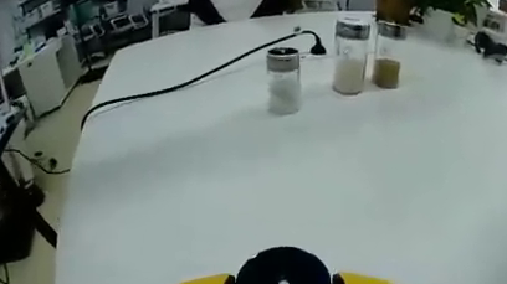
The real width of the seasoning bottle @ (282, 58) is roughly 4.3 centimetres.
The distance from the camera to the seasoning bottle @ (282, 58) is 32.4 centimetres.
